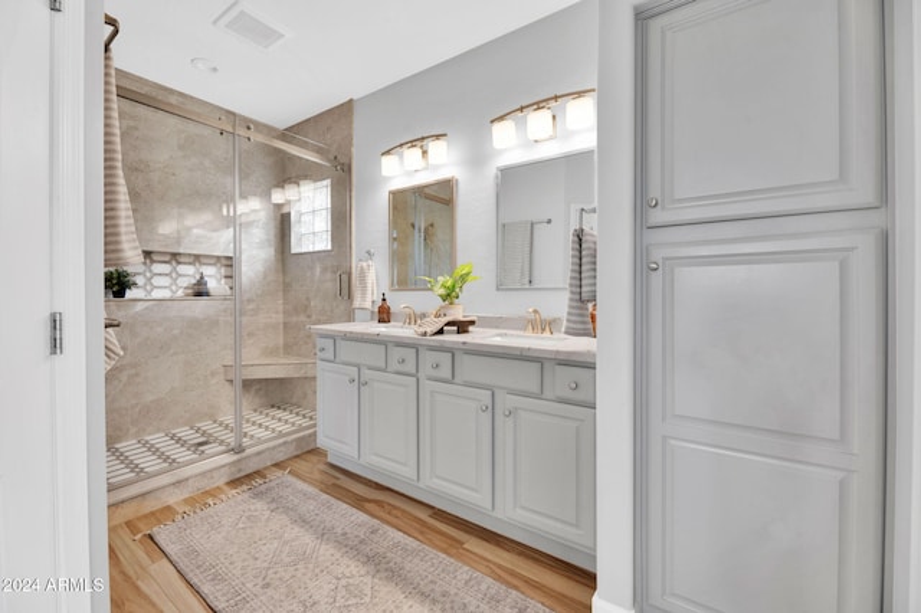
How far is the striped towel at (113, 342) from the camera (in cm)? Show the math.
Opposite edges: (108, 317), (109, 371)
Real span ≈ 17.0 cm
Span in pixels = √((109 - 108)² + (371 - 317)²) = 54 px
Focal length ≈ 420 px
Distance = focal length × real span / span in pixels = 420 × 17.0 / 54 = 132.2 cm
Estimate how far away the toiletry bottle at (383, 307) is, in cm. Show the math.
Opposite edges: (383, 292), (383, 323)
Real span ≈ 22.3 cm
Span in pixels = 323 - 292 = 31 px
Distance = focal length × real span / span in pixels = 420 × 22.3 / 31 = 302.1 cm
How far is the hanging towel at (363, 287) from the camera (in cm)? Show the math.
Opposite edges: (367, 260), (364, 308)
Real span ≈ 36.9 cm
Span in pixels = √((367 - 364)² + (308 - 260)²) = 48 px
Distance = focal length × real span / span in pixels = 420 × 36.9 / 48 = 322.9 cm
